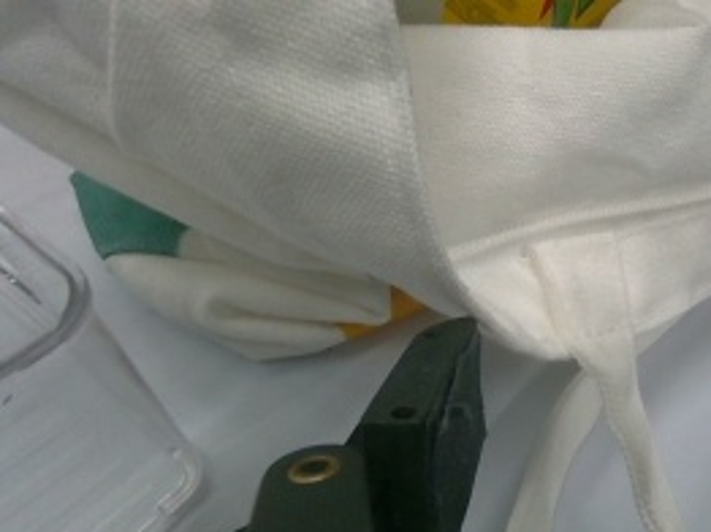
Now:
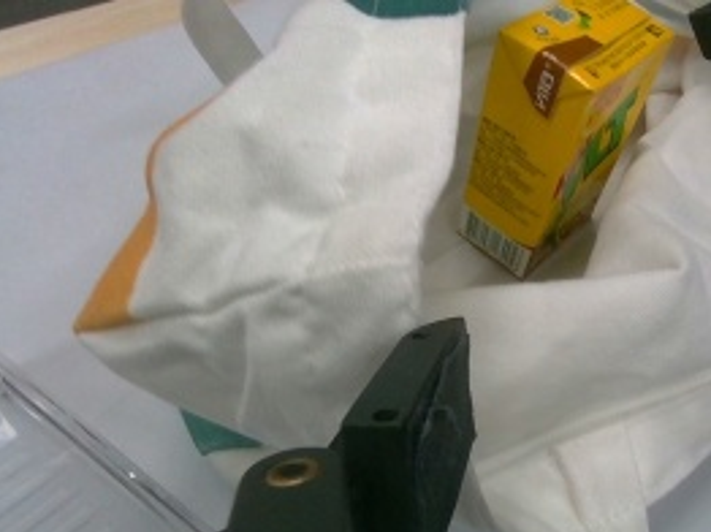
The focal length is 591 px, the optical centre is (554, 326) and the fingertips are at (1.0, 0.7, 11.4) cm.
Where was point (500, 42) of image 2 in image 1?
out of view
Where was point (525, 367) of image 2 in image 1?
[497, 125]
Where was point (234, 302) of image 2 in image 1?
out of view
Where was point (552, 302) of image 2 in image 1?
[538, 46]
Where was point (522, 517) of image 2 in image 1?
[490, 310]
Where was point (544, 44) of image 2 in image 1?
out of view
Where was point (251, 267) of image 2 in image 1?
out of view
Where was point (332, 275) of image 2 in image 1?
out of view
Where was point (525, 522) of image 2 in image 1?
[493, 315]
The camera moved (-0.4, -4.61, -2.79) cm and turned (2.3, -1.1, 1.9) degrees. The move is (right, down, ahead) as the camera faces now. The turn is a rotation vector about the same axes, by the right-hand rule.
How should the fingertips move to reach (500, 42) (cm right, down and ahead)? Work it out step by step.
Match in image 1: out of view, so can't triangulate
Depth by eye ≈ 20.4 cm
Right of the camera = (x - centre x) · depth / focal length = (500 - 554) · 20.4 / 591 = -1.9 cm
Down from the camera = (y - centre y) · depth / focal length = (42 - 326) · 20.4 / 591 = -9.8 cm
From the fingertips = (right, down, depth) - fingertips = (-1.9, -9.8, 20.4) - (1.0, 0.7, 11.4) = (-2.9, -10.5, 9.0) cm
Between the fingers? no
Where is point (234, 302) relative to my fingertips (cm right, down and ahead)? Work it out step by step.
Match in image 1: out of view, so can't triangulate
Depth by eye ≈ 12.4 cm
Right of the camera = (x - centre x) · depth / focal length = (234 - 554) · 12.4 / 591 = -6.7 cm
Down from the camera = (y - centre y) · depth / focal length = (302 - 326) · 12.4 / 591 = -0.5 cm
From the fingertips = (right, down, depth) - fingertips = (-6.7, -0.5, 12.4) - (1.0, 0.7, 11.4) = (-7.7, -1.2, 1.0) cm
Between the fingers? no
